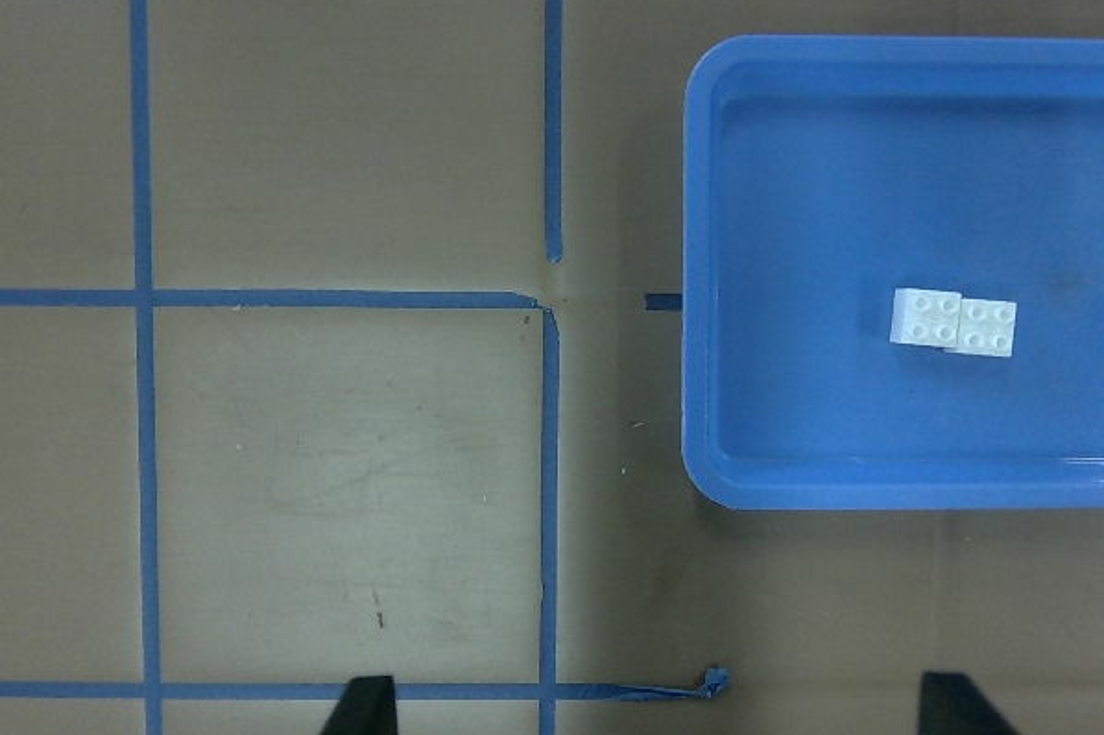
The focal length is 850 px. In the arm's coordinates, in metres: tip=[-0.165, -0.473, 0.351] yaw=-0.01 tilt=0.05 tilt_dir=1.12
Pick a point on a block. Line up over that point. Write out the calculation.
Block: pixel (925, 318)
Going straight down, the gripper lands at: (605, 432)
Offset right in the picture ≈ 0.186 m
Offset up in the picture ≈ 0.067 m
Picture right, in the arm's axes = (cos(yaw), sin(yaw)) = (cos(-0.01), sin(-0.01)) = (1.000, -0.010)
Picture up, in the arm's axes = (-sin(yaw), cos(yaw)) = (0.010, 1.000)
Move = offset right * picture right + offset up * picture up = 0.186 * (1.000, -0.010) + 0.067 * (0.010, 1.000) = (0.187, 0.065) m
Goal = tip + move = (-0.165, -0.473) + (0.187, 0.065) = (0.022, -0.408) m
Length of the move = sqrt(0.187^2 + 0.065^2) = 0.198 m
Lined up before moving (within 0.02 m)? 0.198 >= 0.02, so no
